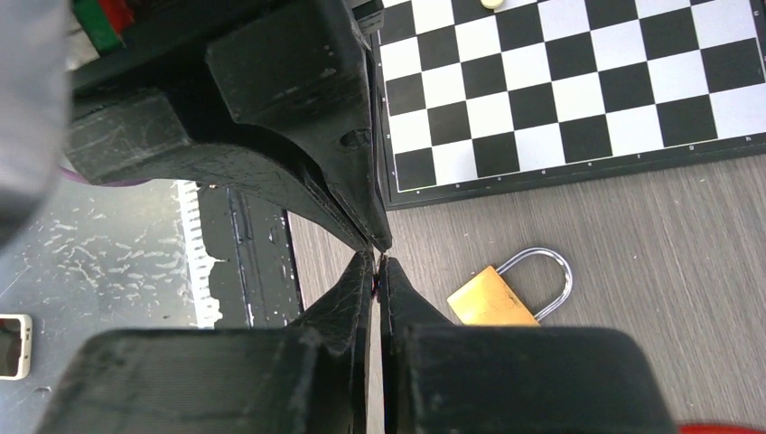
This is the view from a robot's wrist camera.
Question: Check: the chessboard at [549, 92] lies to the left of the end effector?
Answer: No

Question: Is the chessboard still farther away than 9cm along the line the tool tip is pointing?
Answer: Yes

Question: Tell me whether the jaws would still fall short of the padlock once pushed 3cm along their axis.
Answer: Yes

Question: which way to nudge the arm for the padlock, left or right
Answer: Right

